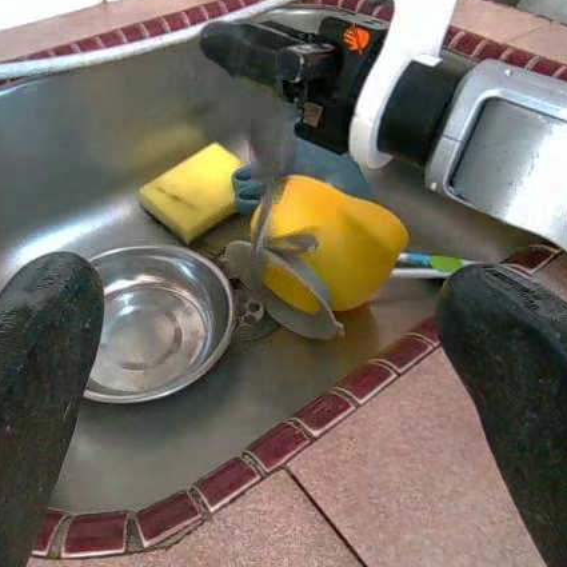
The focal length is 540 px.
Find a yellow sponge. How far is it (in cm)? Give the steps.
Location: (194, 192)
Edges: (157, 220), (243, 166)
Size in the image = √((243 - 157)² + (220 - 166)²) = 102 px
Real size ≈ 8.9 cm
Depth = focal length × real size / size in the image = 540 × 8.9 / 102 = 47.1 cm
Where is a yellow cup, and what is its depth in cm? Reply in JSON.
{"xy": [330, 240], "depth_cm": 33.9}
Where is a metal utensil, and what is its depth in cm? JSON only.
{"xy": [272, 276], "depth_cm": 37.5}
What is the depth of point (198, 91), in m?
0.463
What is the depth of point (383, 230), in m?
0.327
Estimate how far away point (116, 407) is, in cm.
34.9
